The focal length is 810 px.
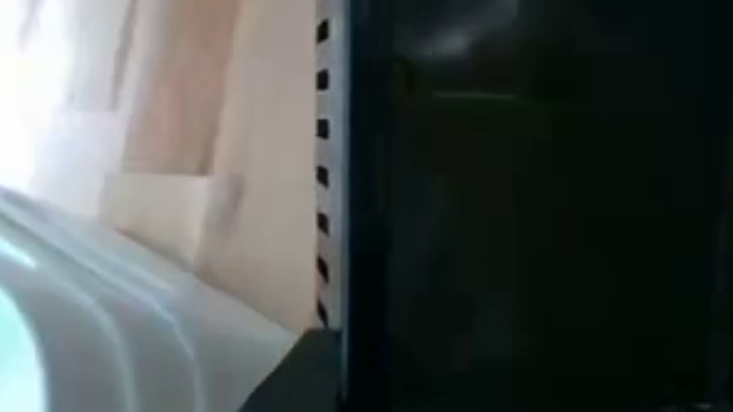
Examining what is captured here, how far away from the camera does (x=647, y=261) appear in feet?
0.622

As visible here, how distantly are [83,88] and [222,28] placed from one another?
0.199ft

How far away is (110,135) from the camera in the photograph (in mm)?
275

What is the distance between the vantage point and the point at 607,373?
18.8 centimetres

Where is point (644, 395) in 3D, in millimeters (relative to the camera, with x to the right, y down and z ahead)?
(63, 44, 191)

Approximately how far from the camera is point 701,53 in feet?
0.631

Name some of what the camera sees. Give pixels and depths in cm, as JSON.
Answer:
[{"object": "side wall", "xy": [366, 150], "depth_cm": 9.2}]

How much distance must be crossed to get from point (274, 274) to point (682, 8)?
0.129m

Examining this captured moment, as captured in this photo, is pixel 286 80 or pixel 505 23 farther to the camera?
pixel 286 80

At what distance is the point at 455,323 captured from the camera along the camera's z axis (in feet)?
0.569

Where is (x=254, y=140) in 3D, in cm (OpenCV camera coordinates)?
(-3.6, -2.1, 25.3)

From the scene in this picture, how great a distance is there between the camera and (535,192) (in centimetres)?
18.0

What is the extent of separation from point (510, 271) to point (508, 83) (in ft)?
0.133

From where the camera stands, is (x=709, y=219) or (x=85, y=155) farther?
(x=85, y=155)

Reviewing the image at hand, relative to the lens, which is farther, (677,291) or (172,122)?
(172,122)

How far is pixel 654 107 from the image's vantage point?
0.189 metres

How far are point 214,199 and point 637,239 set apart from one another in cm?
12.9

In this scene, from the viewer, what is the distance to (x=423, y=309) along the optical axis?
0.558 ft
